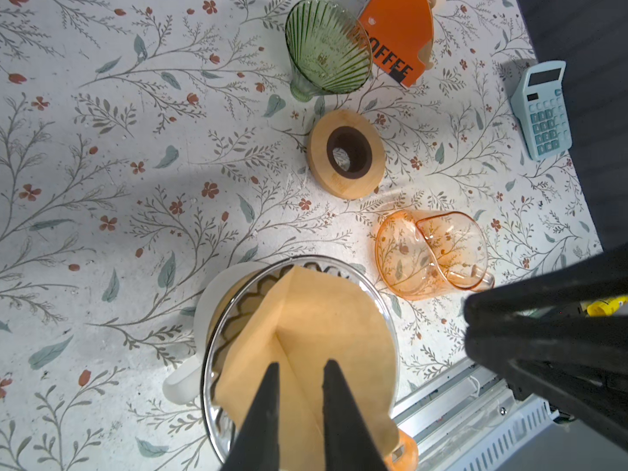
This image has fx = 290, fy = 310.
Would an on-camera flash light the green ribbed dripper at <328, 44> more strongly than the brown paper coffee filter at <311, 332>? no
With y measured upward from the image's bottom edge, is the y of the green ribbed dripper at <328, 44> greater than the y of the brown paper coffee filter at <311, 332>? yes
